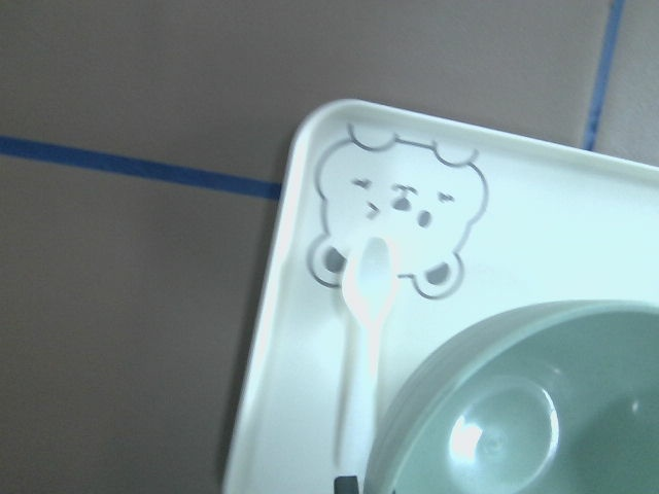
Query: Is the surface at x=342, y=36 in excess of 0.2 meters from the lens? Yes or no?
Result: Yes.
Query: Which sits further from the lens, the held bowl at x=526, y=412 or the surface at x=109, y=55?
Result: surface at x=109, y=55
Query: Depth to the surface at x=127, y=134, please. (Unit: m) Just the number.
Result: 0.255
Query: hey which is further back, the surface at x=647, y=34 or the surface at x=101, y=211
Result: surface at x=647, y=34
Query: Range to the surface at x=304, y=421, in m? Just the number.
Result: 0.295
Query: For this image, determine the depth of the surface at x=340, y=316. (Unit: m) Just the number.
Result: 0.294
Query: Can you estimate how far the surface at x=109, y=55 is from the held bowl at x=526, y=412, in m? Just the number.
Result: 0.263
